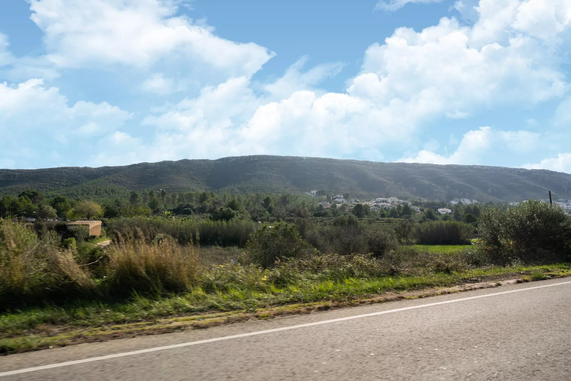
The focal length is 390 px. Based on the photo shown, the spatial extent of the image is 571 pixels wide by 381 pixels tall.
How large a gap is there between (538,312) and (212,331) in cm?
502

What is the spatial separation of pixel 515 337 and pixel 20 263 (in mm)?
7850

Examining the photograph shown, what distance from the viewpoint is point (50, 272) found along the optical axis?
715 cm

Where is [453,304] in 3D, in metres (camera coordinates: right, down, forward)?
(2.96, 2.01, 6.92)

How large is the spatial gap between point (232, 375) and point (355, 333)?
199 cm

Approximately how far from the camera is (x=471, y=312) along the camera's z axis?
6273 mm

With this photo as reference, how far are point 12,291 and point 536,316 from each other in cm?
843

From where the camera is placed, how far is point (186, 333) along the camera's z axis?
5.37 m

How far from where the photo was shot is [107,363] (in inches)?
167

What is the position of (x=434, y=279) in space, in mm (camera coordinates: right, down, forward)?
(3603, 2151, 9516)

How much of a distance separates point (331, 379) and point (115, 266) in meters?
5.51

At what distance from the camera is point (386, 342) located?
4754 millimetres

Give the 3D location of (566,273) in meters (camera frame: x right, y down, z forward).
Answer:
(8.07, 2.40, 11.33)

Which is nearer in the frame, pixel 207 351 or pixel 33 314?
pixel 207 351

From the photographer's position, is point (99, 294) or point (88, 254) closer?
point (99, 294)

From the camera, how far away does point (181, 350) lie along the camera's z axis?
460 centimetres

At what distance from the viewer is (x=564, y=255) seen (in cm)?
1638

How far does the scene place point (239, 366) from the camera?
404cm

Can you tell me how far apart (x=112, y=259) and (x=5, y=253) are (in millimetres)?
1782

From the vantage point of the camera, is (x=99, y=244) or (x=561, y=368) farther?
(x=99, y=244)

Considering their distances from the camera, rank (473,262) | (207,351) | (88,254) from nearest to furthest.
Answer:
(207,351) → (88,254) → (473,262)

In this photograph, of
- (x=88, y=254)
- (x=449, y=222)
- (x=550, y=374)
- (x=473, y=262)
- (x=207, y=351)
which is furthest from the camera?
(x=449, y=222)

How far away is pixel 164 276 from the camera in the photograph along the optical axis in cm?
768
